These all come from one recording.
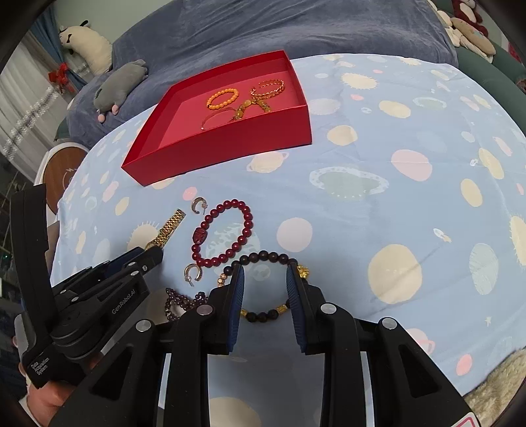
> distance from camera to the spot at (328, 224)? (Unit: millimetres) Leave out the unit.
159
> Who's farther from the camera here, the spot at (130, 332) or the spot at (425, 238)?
spot at (425, 238)
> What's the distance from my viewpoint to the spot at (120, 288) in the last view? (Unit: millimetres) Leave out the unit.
99
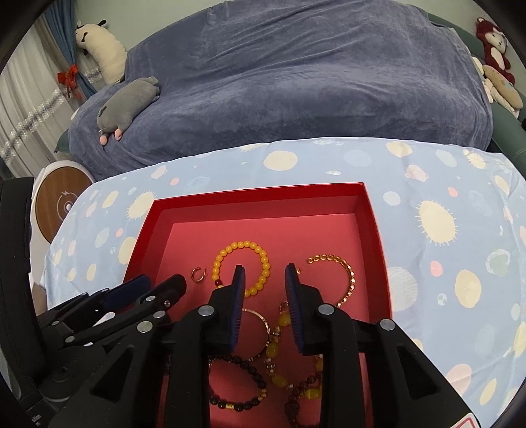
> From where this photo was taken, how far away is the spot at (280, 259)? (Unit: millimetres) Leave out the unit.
205
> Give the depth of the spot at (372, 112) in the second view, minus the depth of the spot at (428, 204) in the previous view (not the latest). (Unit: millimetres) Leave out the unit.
432
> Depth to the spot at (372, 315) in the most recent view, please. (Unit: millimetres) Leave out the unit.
143
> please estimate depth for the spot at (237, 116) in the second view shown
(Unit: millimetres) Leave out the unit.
657
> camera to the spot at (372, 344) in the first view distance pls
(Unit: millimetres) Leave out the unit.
64
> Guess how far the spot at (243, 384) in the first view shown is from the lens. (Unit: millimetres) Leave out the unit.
117
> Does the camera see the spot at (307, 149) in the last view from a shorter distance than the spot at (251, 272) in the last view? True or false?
False.
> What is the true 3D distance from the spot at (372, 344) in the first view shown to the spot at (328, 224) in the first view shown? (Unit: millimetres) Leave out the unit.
107
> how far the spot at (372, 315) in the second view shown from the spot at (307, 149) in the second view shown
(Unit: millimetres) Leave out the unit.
252
